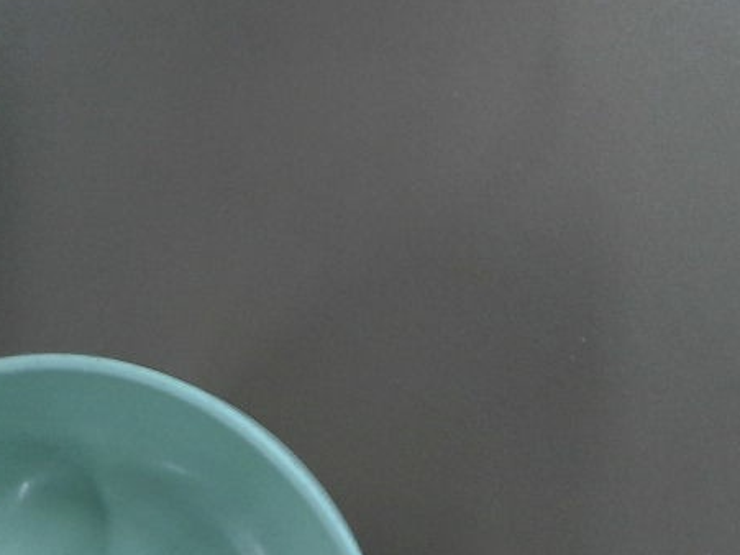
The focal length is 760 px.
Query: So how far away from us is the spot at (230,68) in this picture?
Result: 24.3 cm.
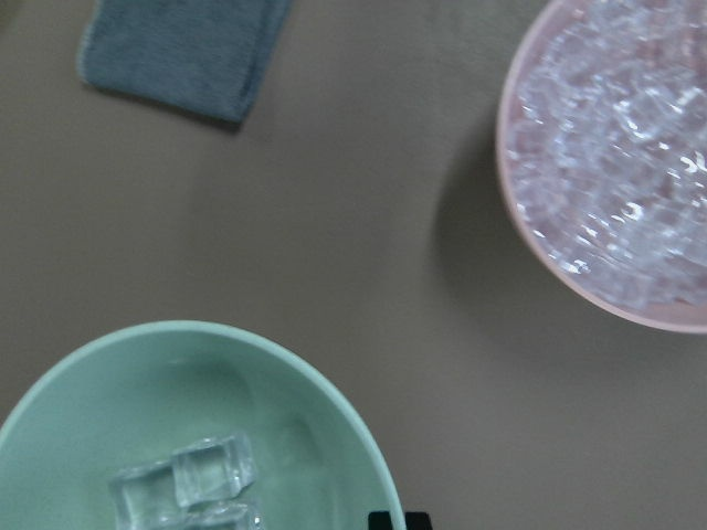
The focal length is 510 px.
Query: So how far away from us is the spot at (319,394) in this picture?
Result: 19.5 cm.
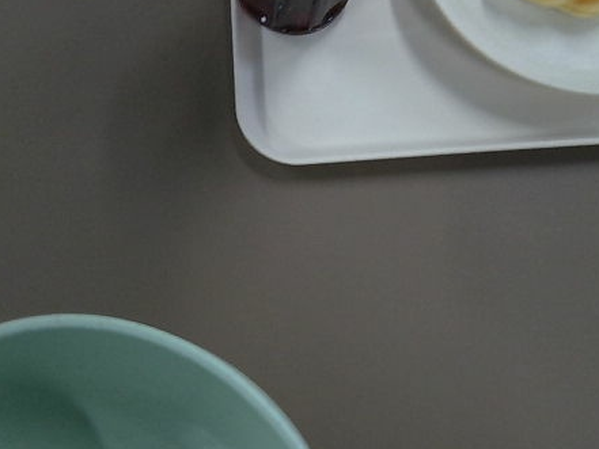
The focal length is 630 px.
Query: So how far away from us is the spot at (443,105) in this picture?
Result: 35.1 cm.
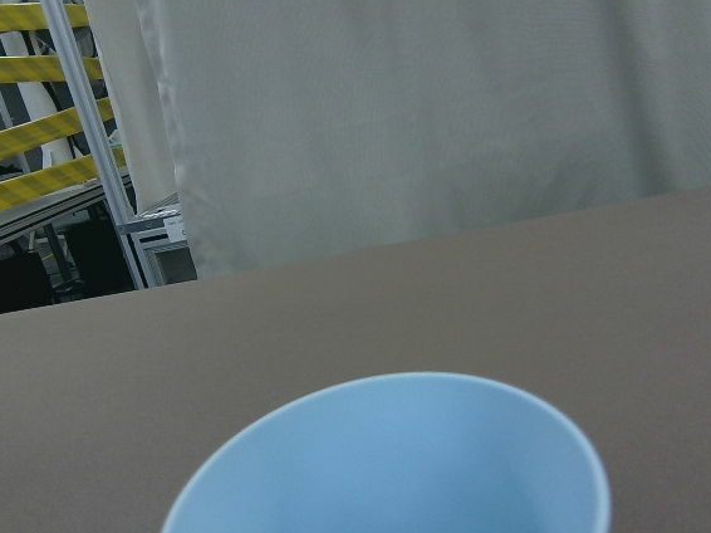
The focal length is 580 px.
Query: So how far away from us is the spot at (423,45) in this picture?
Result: 100.7 cm.
